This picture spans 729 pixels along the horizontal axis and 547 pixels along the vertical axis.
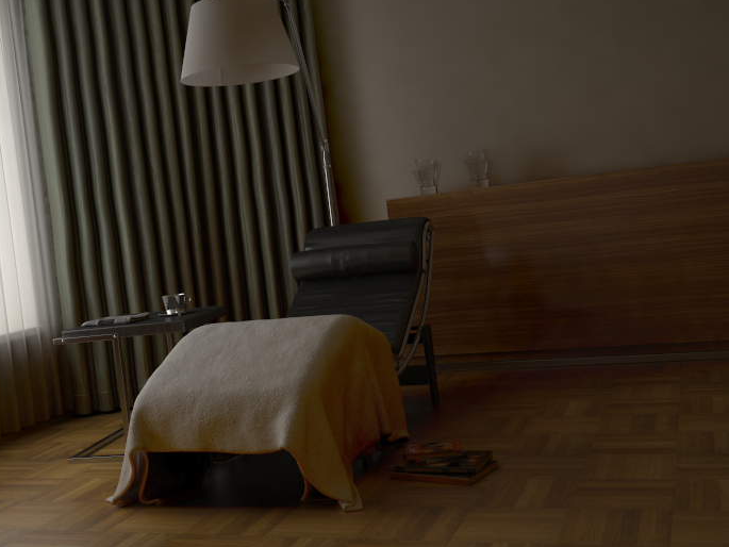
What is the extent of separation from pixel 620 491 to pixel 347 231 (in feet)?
6.43

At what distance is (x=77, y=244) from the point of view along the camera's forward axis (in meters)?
4.60

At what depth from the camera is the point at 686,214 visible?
4355mm

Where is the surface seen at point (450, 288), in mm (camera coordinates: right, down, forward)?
(427, 75, 4742)

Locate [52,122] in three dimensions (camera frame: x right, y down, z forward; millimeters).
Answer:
(-1516, -732, 4455)

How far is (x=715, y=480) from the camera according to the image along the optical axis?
270cm

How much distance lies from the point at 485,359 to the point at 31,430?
2232 mm

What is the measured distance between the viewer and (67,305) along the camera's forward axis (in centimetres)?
454

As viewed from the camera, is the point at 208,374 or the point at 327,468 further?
the point at 208,374

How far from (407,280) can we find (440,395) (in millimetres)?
563

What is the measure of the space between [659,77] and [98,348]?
3.09 metres

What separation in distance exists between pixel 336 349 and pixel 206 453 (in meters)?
0.65

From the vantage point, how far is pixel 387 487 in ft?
9.60

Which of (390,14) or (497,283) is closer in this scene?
(497,283)

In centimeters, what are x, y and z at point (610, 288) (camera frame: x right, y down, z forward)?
(114, 7, 450)

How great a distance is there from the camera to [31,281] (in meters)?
4.36

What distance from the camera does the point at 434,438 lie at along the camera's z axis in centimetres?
347

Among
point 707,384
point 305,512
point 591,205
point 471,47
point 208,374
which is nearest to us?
point 305,512

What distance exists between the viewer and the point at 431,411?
3.93 meters

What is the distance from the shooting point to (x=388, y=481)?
299 centimetres

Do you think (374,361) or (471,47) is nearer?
(374,361)

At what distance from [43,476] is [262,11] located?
6.28 ft

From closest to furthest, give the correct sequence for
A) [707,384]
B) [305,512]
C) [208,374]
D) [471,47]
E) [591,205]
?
[305,512] → [208,374] → [707,384] → [591,205] → [471,47]
